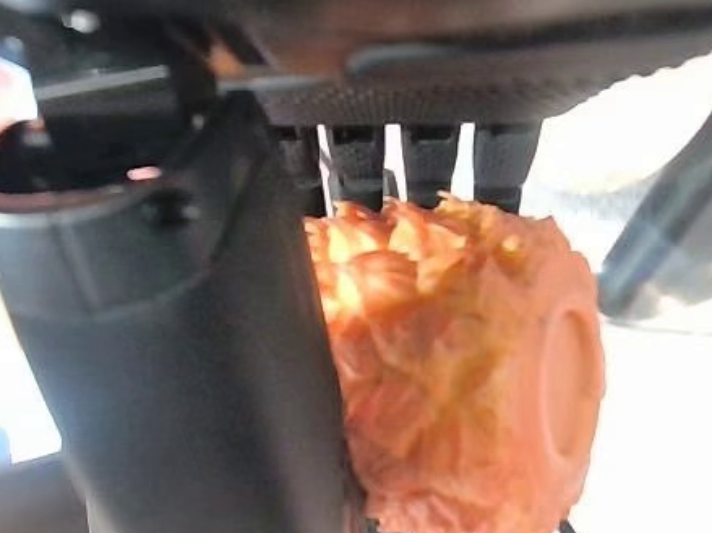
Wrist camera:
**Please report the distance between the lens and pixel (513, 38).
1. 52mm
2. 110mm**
1

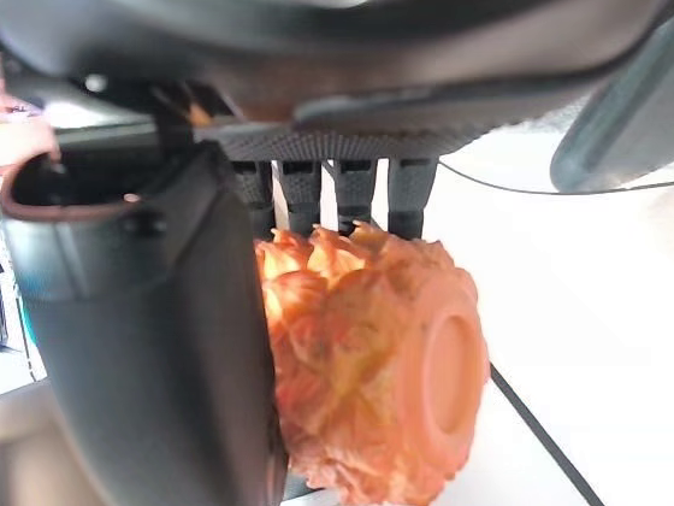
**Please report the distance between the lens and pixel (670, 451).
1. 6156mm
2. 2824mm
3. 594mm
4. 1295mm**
3

